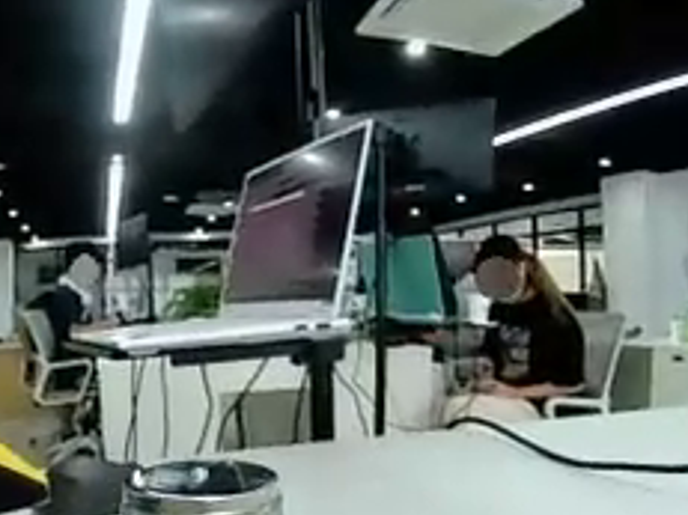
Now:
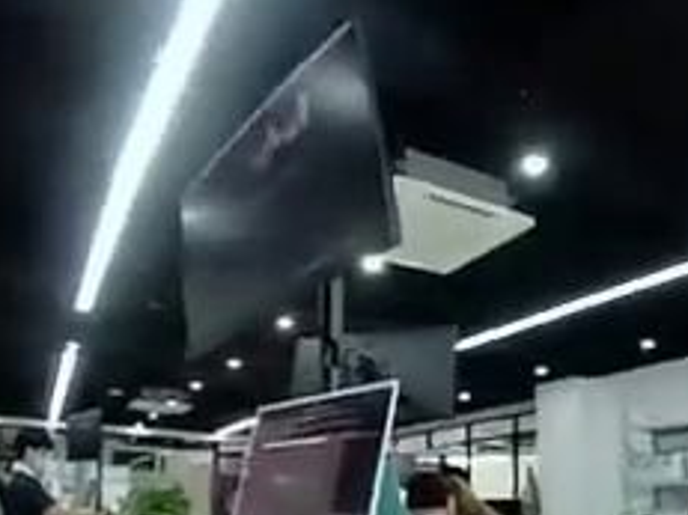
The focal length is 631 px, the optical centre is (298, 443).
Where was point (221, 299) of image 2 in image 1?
[193, 76]
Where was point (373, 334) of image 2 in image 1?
[406, 110]
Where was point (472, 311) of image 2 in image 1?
[528, 96]
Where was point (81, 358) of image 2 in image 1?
[128, 169]
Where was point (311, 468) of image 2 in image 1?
[291, 226]
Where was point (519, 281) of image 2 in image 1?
[574, 66]
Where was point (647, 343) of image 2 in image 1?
out of view
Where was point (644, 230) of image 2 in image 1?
out of view
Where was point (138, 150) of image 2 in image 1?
out of view
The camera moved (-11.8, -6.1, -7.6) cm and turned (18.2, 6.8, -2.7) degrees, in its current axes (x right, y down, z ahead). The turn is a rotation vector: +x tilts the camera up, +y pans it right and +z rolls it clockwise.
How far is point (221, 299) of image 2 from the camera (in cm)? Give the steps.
In image 1: (193, 76)
Lens distortion: too large to triangulate
Estimated depth: about 103.7 cm
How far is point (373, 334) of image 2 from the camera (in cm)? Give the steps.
In image 1: (406, 110)
Lens distortion: too large to triangulate
Estimated depth: about 220.3 cm
